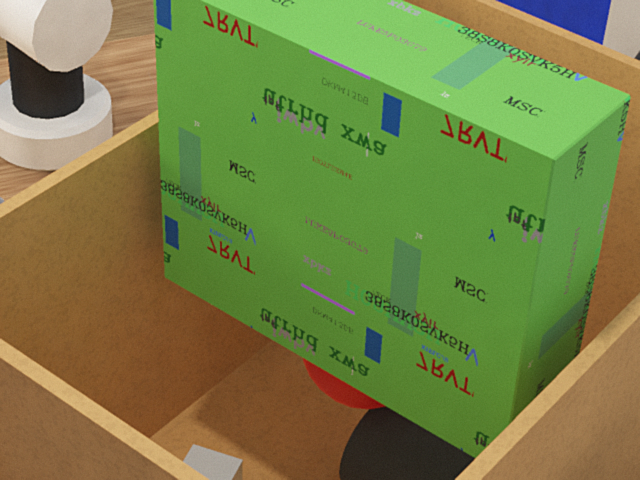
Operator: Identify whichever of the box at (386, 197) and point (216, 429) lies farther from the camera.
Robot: point (216, 429)
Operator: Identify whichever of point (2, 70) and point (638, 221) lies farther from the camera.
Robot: point (2, 70)
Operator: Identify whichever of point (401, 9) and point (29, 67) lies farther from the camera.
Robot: point (29, 67)
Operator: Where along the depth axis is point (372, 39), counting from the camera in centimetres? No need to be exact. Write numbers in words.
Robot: sixty-one centimetres
